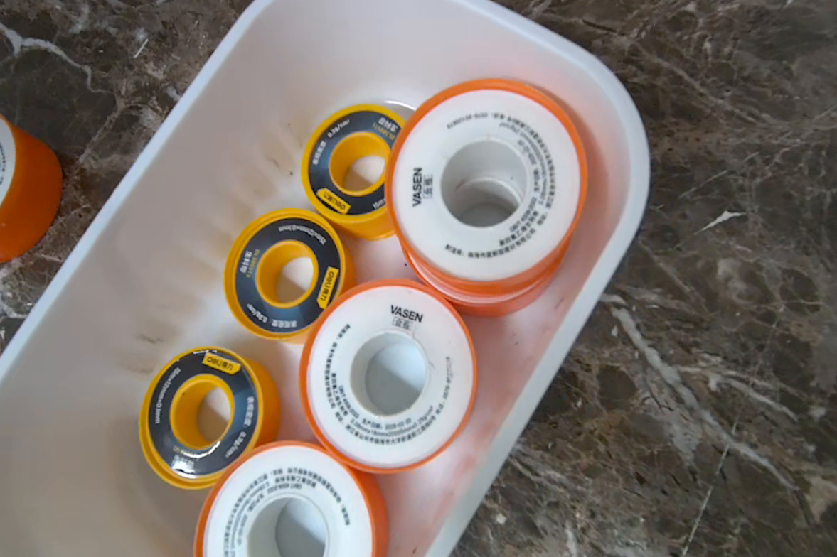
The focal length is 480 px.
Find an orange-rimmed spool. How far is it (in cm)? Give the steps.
Position in the image: (489, 157)
Edges: (435, 279), (539, 90)
Size in the image = sqrt((539 - 435)**2 + (279 - 90)**2) = 216 px
Real size ~ 7.4 cm
Depth = focal length * real size / size in the image = 480 * 7.4 / 216 = 16.4 cm
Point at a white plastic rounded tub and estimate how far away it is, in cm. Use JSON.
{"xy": [361, 30], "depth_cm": 20.3}
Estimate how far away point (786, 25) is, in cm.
22.2
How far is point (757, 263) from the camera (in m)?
0.205
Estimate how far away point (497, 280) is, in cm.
16.6
